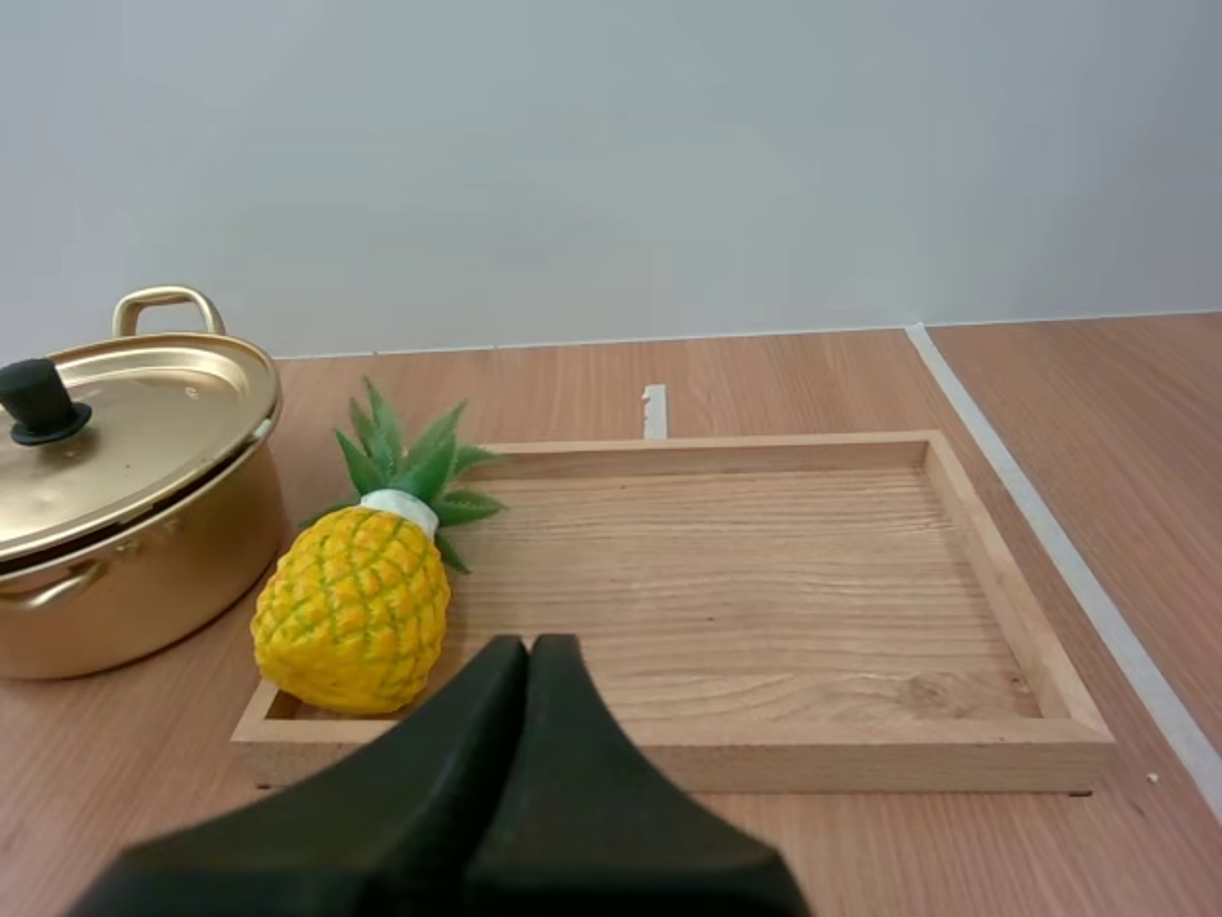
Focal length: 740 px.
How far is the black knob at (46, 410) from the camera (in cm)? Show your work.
Real size ≈ 3.2 cm
Opposite edges: (29, 360), (57, 441)
Size in the image = √((57 − 29)² + (441 − 360)²) = 86 px
Depth = focal length × real size ÷ size in the image = 740 × 3.2 ÷ 86 = 27.5 cm
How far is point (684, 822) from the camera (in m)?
0.060
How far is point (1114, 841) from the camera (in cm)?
20.6
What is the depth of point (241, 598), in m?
0.312
